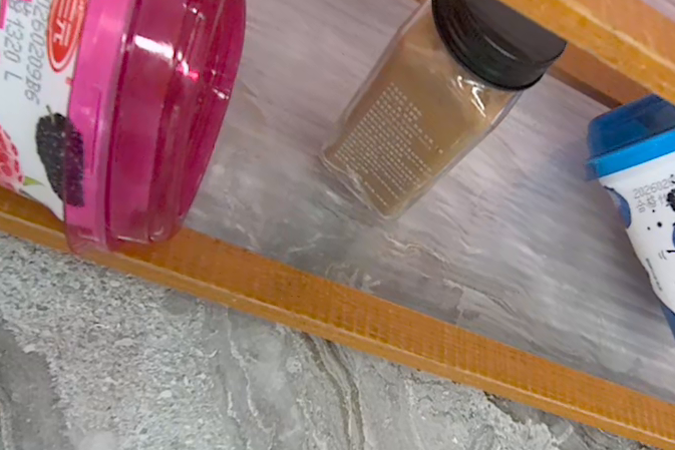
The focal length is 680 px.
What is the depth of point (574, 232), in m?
0.353
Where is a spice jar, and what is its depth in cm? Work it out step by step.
Pixel: (466, 54)
Opposite edges: (381, 57), (483, 136)
Apparent size = √((483 − 381)² + (136 − 57)²) = 129 px
True size ≈ 4.1 cm
Depth = focal length × true size ÷ apparent size = 680 × 4.1 ÷ 129 = 21.6 cm
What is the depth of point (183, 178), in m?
0.205
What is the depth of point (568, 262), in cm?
34.5
